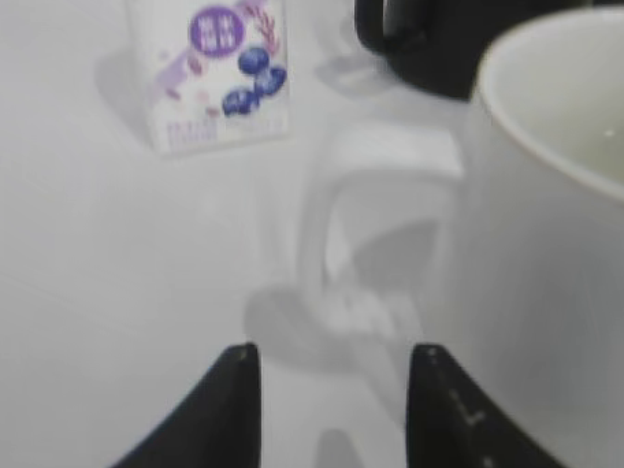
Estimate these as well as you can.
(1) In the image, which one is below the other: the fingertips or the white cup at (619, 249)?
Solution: The fingertips
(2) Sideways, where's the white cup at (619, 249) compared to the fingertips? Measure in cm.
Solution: Right: 4.0 cm
